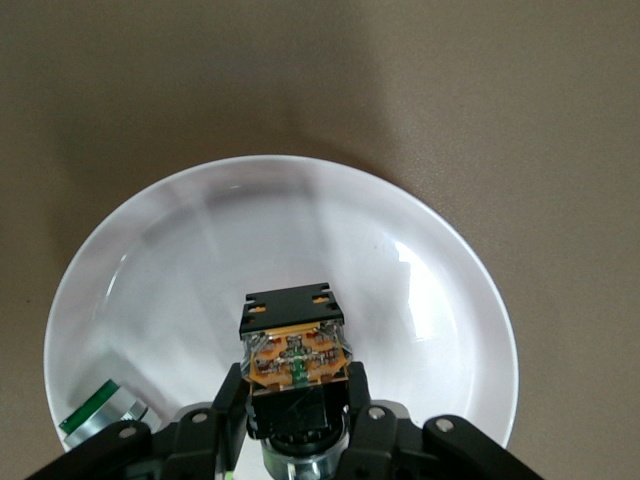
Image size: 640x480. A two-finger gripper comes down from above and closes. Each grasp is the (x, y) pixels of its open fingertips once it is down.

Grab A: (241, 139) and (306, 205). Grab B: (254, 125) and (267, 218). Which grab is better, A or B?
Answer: B

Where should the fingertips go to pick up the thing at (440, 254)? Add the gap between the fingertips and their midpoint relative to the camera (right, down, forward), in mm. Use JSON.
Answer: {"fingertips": [[272, 125], [276, 217]], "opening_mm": 35, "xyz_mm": [-18, -26, 147]}

